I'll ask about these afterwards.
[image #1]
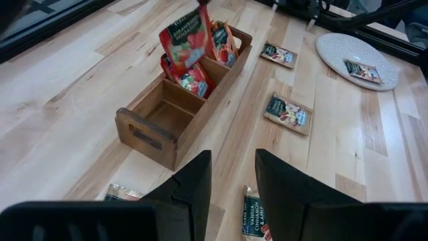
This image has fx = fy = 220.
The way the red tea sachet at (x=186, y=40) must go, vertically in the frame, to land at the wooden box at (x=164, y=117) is down.
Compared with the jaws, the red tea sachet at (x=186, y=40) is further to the left in the image.
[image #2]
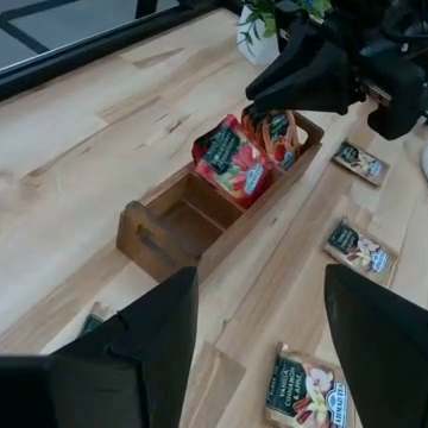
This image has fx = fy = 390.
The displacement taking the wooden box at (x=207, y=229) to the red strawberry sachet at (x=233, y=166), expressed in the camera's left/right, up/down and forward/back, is 0.025 m right, 0.061 m up and 0.008 m back.
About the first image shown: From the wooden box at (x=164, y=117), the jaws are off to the right as seen in the photo.
